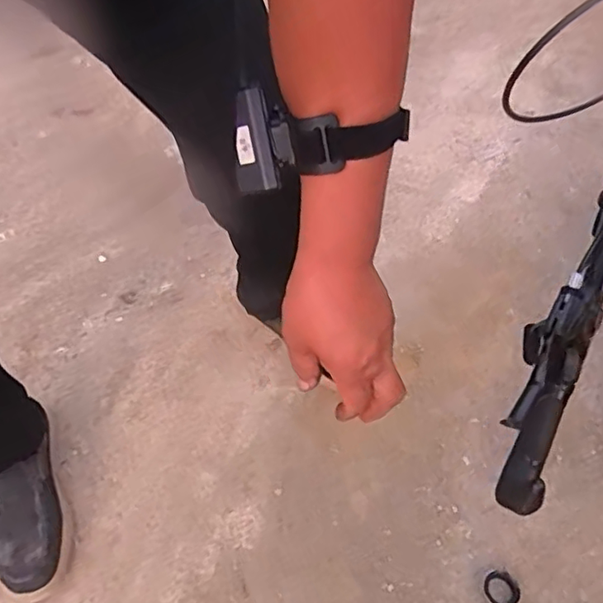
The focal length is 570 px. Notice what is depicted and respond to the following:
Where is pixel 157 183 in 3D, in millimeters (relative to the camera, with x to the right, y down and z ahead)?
(-293, -239, 1164)

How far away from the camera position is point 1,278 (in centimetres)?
102.5

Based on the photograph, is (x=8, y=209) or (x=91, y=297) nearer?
(x=91, y=297)

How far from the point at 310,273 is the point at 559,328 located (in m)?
0.22

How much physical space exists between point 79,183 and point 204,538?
31.11 inches

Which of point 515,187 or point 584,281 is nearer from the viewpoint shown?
point 584,281

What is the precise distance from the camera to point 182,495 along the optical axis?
2.500 ft

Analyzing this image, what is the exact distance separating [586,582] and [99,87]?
1.27 meters

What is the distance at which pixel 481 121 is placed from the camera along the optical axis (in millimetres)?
1266

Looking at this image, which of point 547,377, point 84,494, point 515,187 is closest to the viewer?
point 547,377

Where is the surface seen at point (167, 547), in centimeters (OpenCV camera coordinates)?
(-17.0, 31.1, 72.4)

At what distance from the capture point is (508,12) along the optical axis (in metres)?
1.60

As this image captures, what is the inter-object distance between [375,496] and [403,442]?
0.280ft

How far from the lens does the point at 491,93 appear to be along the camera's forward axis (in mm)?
1342

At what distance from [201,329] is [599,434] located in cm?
60.4

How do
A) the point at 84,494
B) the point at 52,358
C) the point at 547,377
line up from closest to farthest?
the point at 547,377
the point at 84,494
the point at 52,358

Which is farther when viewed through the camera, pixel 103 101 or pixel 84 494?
pixel 103 101

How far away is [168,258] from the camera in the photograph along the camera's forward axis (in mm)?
1040

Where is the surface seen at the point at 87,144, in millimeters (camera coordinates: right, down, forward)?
(-465, -342, 1249)

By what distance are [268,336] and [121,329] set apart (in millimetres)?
242

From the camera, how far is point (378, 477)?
0.78 m

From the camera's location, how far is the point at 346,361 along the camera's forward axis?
41.7 centimetres

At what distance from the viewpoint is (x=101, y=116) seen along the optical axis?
1.26 m
